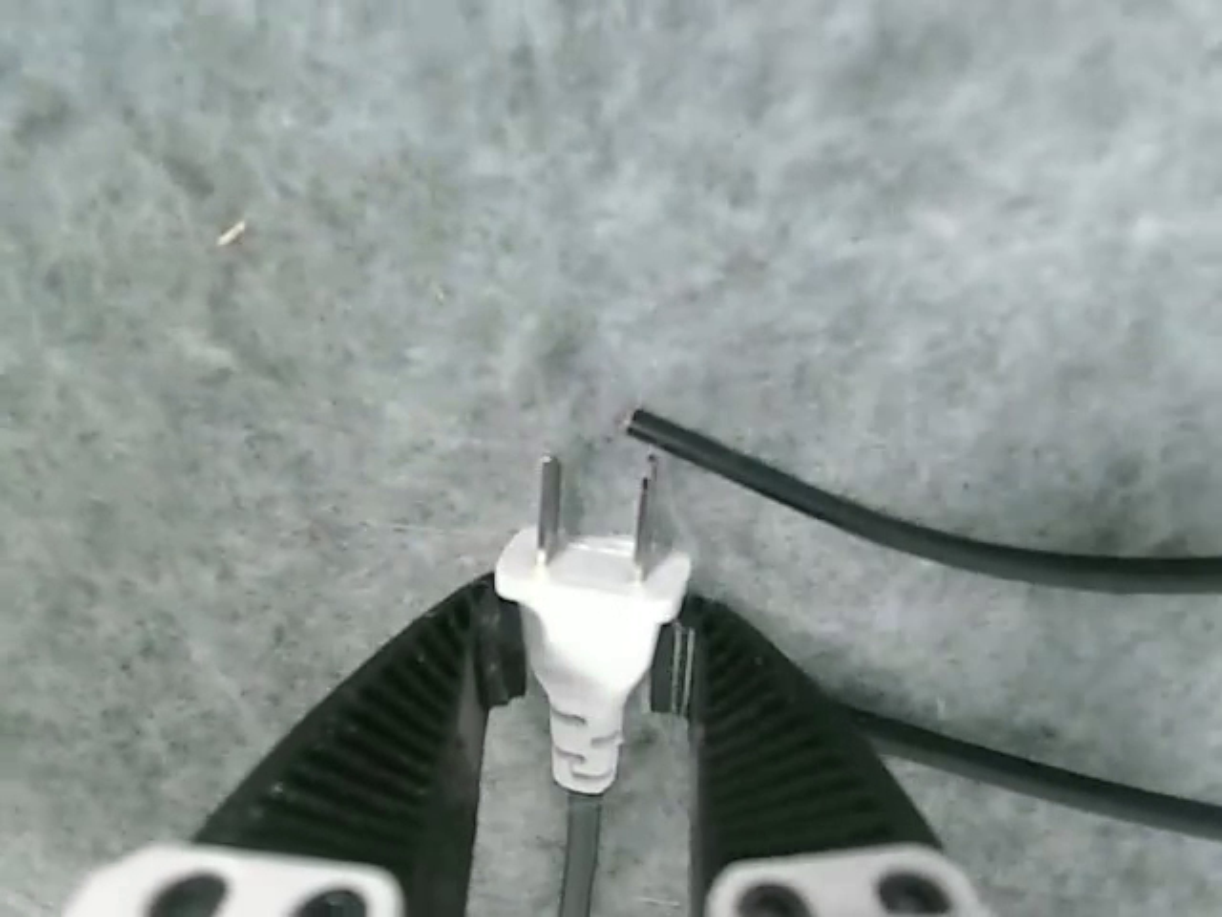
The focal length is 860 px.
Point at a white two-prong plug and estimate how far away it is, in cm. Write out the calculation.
Position in the image: (596, 597)
Opposite edges: (495, 579), (655, 640)
Apparent size = √((655 - 495)² + (640 - 579)²) = 171 px
Real size ≈ 2.3 cm
Depth = focal length · real size / apparent size = 860 · 2.3 / 171 = 11.6 cm
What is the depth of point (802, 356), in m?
0.106
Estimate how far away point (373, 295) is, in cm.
10.9
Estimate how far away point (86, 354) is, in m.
0.117
